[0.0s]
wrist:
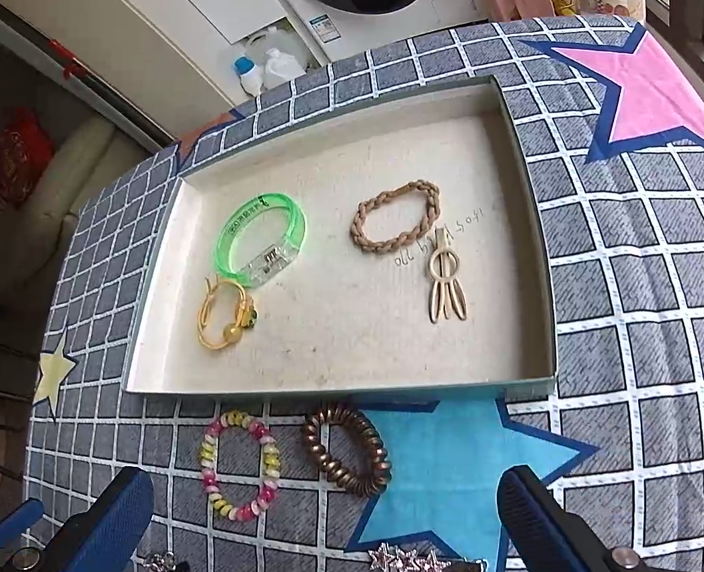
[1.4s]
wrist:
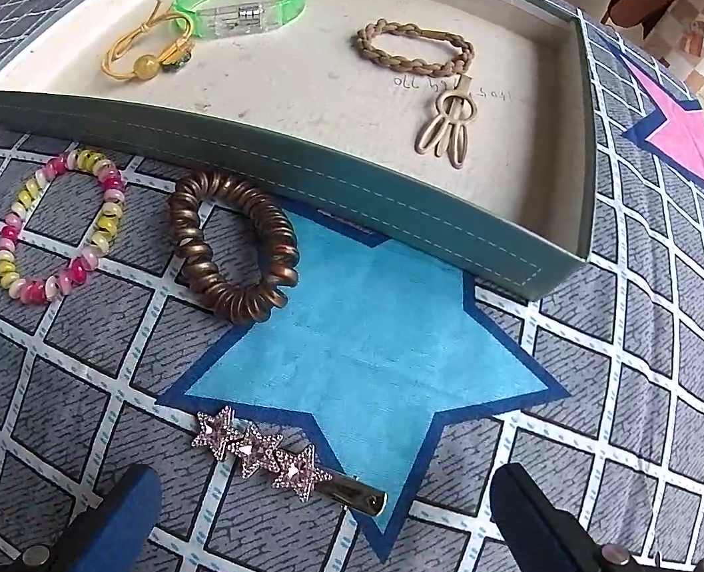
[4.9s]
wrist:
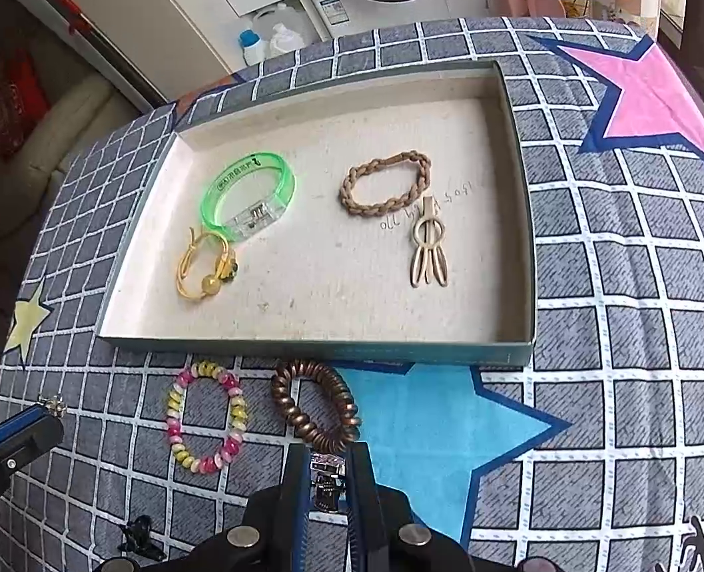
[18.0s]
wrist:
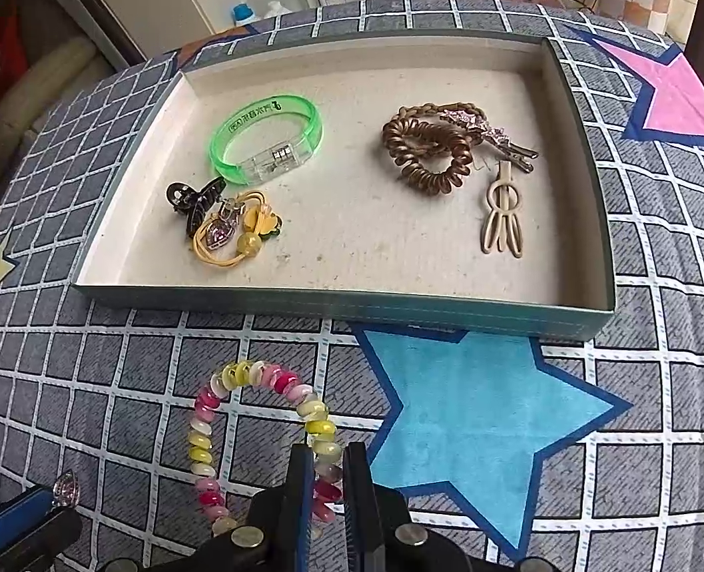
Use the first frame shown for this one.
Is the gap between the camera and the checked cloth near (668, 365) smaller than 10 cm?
Nope
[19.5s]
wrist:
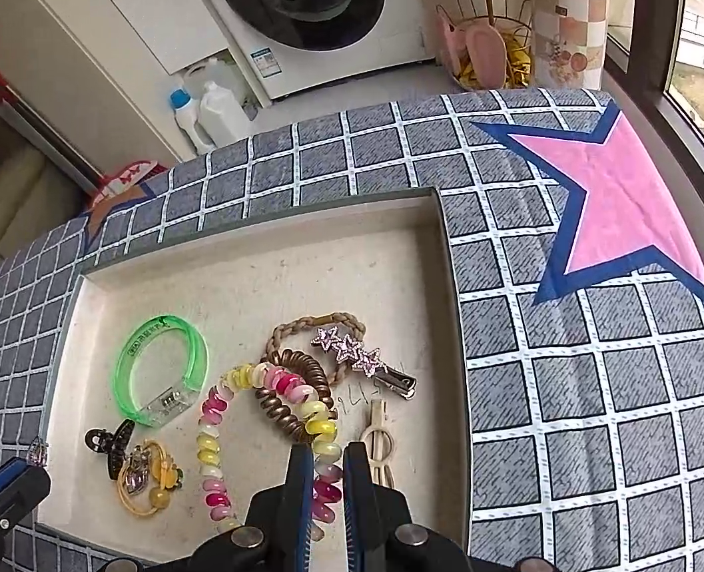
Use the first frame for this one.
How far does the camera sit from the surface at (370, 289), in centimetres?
25.0 cm
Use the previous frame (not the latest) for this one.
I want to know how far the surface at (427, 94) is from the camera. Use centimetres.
25.9 cm
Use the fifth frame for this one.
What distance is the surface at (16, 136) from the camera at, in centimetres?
95.4 cm
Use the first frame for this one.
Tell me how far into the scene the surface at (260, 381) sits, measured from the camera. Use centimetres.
25.7 cm
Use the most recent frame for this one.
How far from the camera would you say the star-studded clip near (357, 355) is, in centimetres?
21.0 cm
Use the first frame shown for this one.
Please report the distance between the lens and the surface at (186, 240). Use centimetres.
35.6 cm
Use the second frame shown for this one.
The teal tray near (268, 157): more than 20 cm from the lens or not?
Nope
